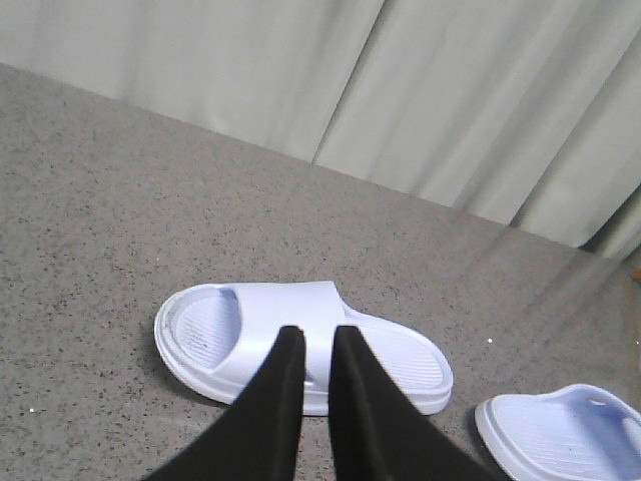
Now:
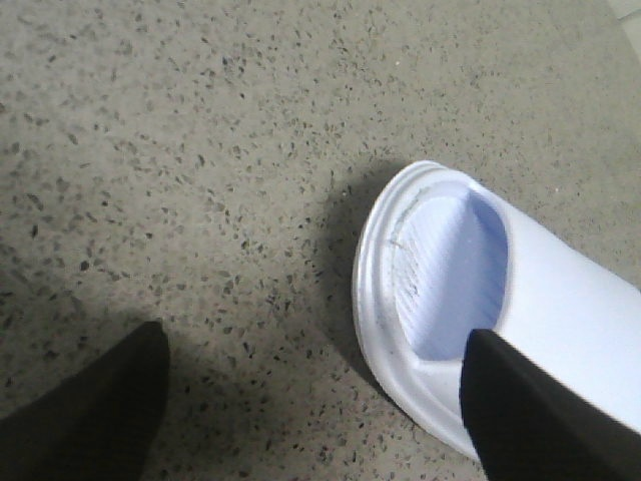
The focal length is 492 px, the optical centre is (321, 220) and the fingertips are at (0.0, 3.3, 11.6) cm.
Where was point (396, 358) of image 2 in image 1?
[199, 374]
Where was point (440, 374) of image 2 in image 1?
[223, 367]
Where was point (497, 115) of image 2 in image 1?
[239, 250]
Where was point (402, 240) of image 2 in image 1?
[179, 326]
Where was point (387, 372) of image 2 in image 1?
[198, 383]
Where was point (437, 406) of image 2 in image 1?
[231, 385]
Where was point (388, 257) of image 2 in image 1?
[168, 333]
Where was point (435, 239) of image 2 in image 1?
[209, 320]
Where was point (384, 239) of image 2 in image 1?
[162, 328]
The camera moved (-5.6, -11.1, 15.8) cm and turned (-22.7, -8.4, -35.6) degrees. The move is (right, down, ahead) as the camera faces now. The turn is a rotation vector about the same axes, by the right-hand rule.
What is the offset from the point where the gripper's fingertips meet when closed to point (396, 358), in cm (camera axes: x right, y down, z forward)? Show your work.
Match in image 1: (199, 374)
Lens distortion: small
Corrected for the turn = (199, 374) rotated by (22.7, 8.4, 35.6) degrees = (266, 111)
Shift in y = 111 − 358 = -247 px
Pixels from centre = 111 − 220 = -109 px
Depth = (focal length × move down − pixels from centre × move ahead) / shift = (492 × (-11.1) − (-109) × 15.8) / (-247) = (-5461.2 − (-1722.2)) / (-247) = -3739 / (-247) = 15.1 cm
Right of the camera = (x − centre x) × depth / focal length = (396 − 321) × 15.1 / 492 = 2.3 cm
Down from the camera = (y − centre y) × depth / focal length = (358 − 220) × 15.1 / 492 = 4.2 cm
From the fingertips = (right, down, depth) − fingertips = (2.3, 4.2, 15.1) − (0.0, 3.3, 11.6) = (2.3, 0.9, 3.5) cm
Between the fingers? no
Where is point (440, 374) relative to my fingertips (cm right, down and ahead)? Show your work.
Match in image 1: (223, 367)
Lens distortion: small
Corrected for the turn = (223, 367) rotated by (22.7, 8.4, 35.6) degrees = (288, 119)
Shift in y = 119 − 374 = -255 px
Pixels from centre = 119 − 220 = -101 px
Depth = (focal length × move down − pixels from centre × move ahead) / shift = (492 × (-11.1) − (-101) × 15.8) / (-255) = (-5461.2 − (-1595.8)) / (-255) = -3865.4 / (-255) = 15.2 cm
Right of the camera = (x − centre x) × depth / focal length = (440 − 321) × 15.2 / 492 = 3.7 cm
Down from the camera = (y − centre y) × depth / focal length = (374 − 220) × 15.2 / 492 = 4.8 cm
From the fingertips = (right, down, depth) − fingertips = (3.7, 4.8, 15.2) − (0.0, 3.3, 11.6) = (3.7, 1.5, 3.6) cm
Between the fingers? no
